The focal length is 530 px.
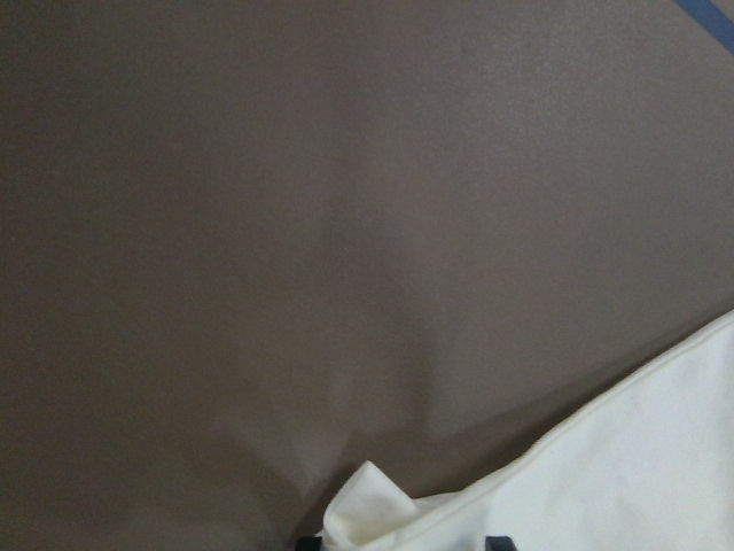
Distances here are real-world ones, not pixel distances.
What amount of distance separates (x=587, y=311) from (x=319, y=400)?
96mm

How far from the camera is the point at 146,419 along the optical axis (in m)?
0.142

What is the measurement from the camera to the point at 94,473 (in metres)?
0.139

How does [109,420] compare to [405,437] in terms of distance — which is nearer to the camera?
[109,420]

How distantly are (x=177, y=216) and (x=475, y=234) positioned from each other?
8.8 centimetres

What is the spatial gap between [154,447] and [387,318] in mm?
73

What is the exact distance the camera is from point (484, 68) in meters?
0.165

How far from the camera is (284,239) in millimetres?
150

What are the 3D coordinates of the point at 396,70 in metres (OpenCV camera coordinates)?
(0.008, -0.061, 0.157)

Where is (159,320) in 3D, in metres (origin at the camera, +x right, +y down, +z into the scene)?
(-0.055, 0.011, 0.141)

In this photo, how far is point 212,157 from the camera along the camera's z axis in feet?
0.469

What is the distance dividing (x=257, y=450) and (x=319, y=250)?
59mm

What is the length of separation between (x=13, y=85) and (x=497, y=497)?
17.5 centimetres

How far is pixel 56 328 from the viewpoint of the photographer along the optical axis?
13.4 cm

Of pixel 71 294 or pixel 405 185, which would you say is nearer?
pixel 71 294

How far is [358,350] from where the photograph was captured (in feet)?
0.520

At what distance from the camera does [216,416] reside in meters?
0.147

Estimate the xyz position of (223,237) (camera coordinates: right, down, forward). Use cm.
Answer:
(-3.9, -1.1, 14.5)

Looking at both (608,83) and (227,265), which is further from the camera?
(608,83)

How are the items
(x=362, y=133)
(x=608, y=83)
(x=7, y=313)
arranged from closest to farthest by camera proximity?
1. (x=7, y=313)
2. (x=362, y=133)
3. (x=608, y=83)

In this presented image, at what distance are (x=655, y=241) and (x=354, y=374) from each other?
118 millimetres

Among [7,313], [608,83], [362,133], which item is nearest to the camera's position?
[7,313]

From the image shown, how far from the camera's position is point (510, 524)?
0.170m
